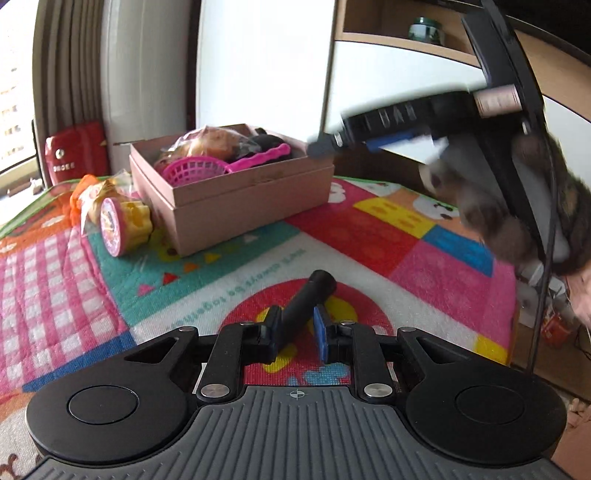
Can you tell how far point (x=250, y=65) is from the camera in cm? 55.6 centimeters.
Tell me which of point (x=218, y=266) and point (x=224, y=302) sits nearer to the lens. Point (x=224, y=302).
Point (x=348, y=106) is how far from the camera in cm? 48.1 centimeters.
